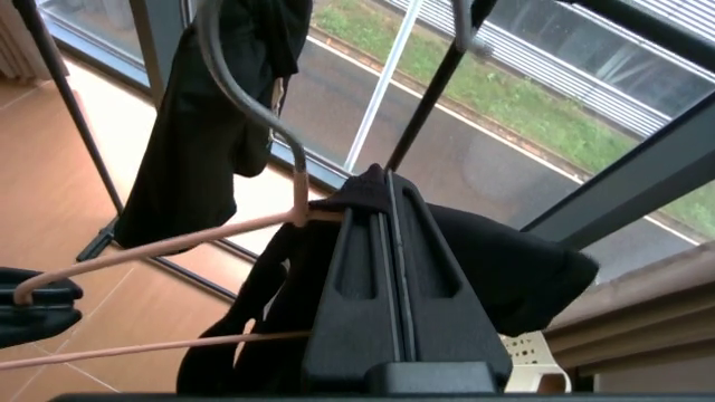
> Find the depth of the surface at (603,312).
44.0 inches
